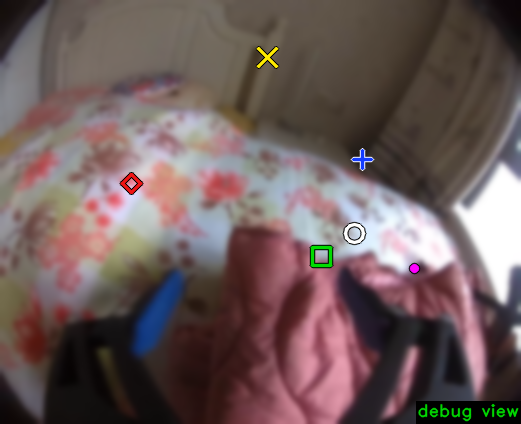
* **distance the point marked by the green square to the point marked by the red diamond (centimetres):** 23.7
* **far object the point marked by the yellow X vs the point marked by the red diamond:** point marked by the yellow X
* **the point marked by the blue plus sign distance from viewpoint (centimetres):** 111.6
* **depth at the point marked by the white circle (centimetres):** 28.7
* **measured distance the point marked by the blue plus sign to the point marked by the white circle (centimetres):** 103.8
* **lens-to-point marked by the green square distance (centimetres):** 23.5
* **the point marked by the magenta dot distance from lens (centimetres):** 26.9
